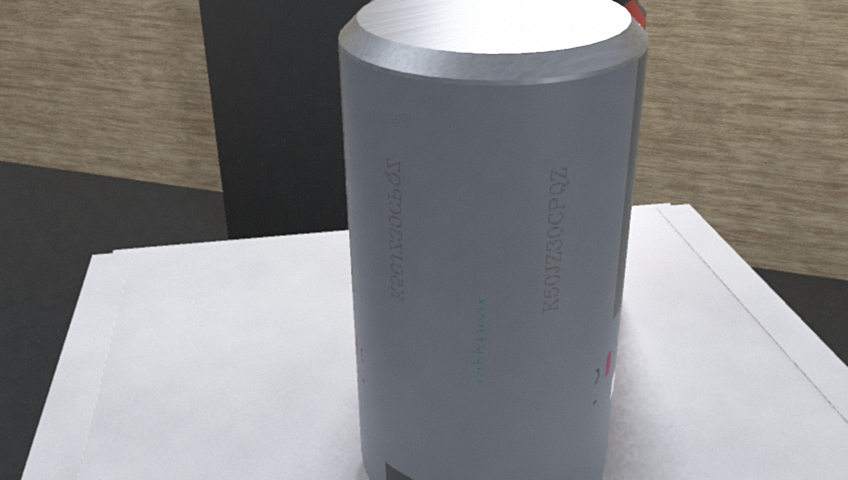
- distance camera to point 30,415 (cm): 230.7
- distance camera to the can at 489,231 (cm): 18.5
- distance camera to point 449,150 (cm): 17.9
